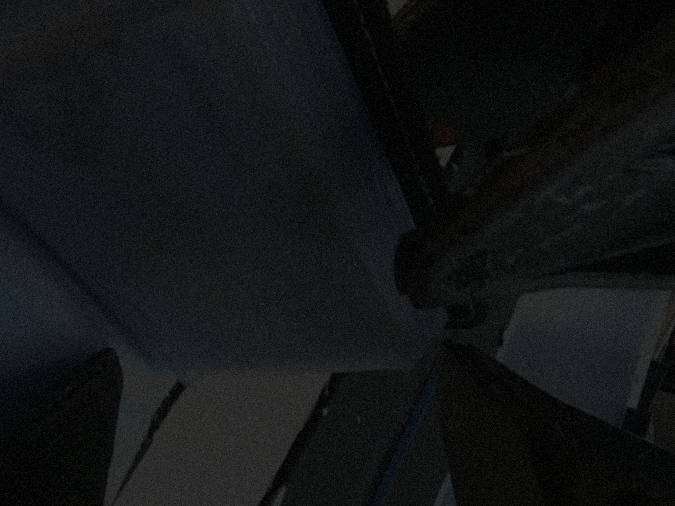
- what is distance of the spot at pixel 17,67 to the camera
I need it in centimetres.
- roughly 9.6 cm
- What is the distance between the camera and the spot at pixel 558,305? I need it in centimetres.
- roughly 44.6 cm
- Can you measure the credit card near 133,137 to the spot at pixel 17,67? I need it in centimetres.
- roughly 2.0 cm
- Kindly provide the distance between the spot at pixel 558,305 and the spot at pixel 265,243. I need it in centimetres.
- roughly 36.6 cm
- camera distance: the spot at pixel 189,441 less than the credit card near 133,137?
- no
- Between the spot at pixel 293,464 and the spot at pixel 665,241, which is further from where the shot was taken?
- the spot at pixel 293,464
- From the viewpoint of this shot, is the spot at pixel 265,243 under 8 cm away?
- no
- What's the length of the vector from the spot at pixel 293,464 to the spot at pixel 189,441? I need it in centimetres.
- roughly 5.4 cm
